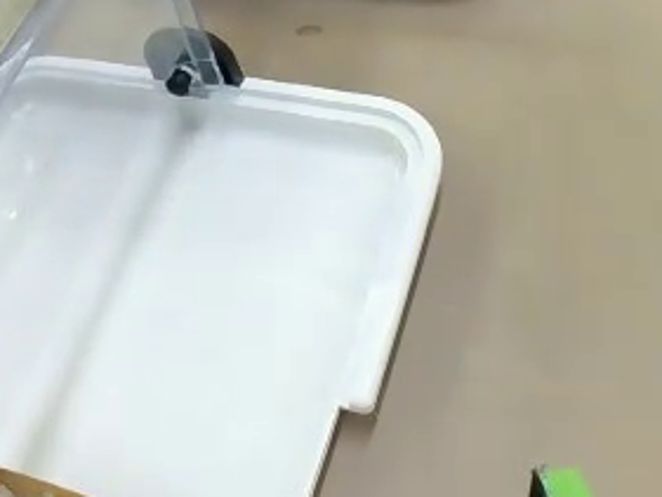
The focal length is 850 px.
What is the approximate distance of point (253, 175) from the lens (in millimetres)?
485

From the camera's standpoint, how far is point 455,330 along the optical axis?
0.431 meters

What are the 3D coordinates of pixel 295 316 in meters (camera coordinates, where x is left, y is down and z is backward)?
(0.018, 0.035, -0.438)

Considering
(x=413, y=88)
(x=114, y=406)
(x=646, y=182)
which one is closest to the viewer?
(x=114, y=406)

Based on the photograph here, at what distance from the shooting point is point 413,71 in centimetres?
52.0

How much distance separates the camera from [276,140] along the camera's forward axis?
19.44 inches

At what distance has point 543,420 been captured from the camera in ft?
1.323

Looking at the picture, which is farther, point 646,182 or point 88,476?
point 646,182

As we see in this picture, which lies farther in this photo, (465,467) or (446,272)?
(446,272)

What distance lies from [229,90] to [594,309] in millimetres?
241

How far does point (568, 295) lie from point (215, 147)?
219 mm

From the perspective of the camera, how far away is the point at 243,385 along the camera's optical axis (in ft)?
1.387

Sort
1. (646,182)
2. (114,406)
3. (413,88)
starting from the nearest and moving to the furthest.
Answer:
(114,406)
(646,182)
(413,88)

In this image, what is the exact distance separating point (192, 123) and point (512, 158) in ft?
0.628

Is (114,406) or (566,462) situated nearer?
(566,462)

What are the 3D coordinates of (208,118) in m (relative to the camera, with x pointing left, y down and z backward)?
(0.073, -0.078, -0.504)

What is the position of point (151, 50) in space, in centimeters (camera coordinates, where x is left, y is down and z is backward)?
(10.2, -11.4, -47.3)

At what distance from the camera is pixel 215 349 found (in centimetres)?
43.4

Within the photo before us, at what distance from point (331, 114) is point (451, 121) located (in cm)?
7.3

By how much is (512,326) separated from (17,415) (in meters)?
0.263

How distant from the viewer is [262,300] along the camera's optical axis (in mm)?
445

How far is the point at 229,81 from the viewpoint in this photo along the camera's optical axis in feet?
1.603

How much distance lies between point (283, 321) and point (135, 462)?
0.343 feet
